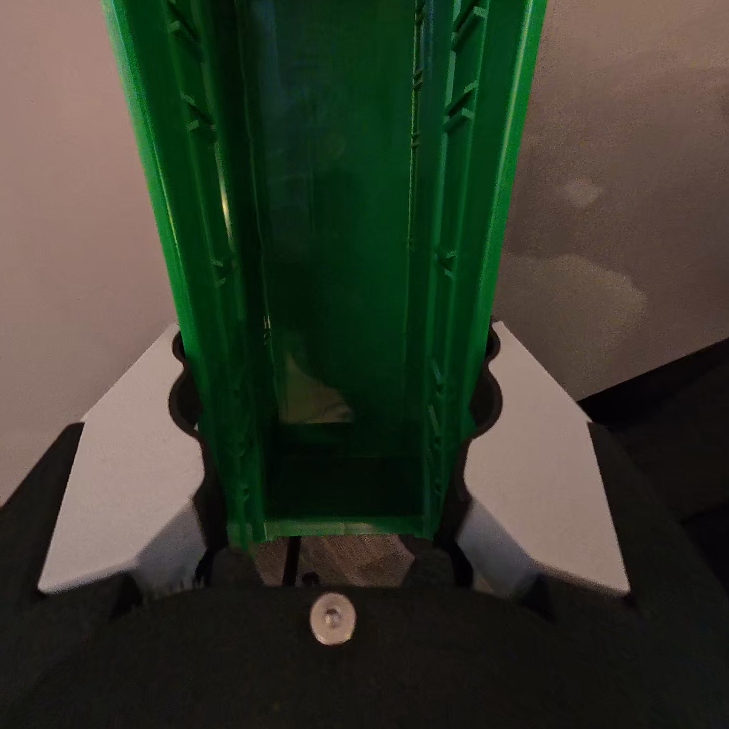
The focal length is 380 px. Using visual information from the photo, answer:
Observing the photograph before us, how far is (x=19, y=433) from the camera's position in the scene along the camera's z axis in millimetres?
309

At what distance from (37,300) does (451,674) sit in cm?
35.6

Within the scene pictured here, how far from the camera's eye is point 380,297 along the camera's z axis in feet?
0.634

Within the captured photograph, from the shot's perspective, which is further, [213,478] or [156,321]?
[156,321]

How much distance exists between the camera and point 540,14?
0.089 m

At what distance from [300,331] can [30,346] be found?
0.818 ft

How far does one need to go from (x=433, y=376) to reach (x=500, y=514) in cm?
9.4

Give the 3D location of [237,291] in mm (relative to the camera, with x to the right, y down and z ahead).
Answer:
(-52, -30, 148)

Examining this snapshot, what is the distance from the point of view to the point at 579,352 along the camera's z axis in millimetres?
319

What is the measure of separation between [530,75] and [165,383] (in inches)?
4.65

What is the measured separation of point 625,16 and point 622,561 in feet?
1.053

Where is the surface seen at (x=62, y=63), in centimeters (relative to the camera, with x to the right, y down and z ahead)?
(-19.2, -19.1, 21.9)

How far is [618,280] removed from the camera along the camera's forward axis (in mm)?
299

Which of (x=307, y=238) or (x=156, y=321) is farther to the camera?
(x=156, y=321)

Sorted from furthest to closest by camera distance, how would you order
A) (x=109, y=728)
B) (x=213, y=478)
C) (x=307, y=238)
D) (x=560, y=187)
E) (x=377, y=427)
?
1. (x=560, y=187)
2. (x=377, y=427)
3. (x=307, y=238)
4. (x=213, y=478)
5. (x=109, y=728)

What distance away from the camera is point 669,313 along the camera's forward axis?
31.2 cm

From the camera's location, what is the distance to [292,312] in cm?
19.4

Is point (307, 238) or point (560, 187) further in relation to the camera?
point (560, 187)

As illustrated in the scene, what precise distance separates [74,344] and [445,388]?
29.9 centimetres

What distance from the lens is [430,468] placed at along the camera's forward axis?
17.8 centimetres

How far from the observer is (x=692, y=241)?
0.959ft

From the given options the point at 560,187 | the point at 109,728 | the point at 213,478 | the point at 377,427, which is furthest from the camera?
the point at 560,187

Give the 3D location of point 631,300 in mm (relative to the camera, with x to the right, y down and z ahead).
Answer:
(200, -50, 306)
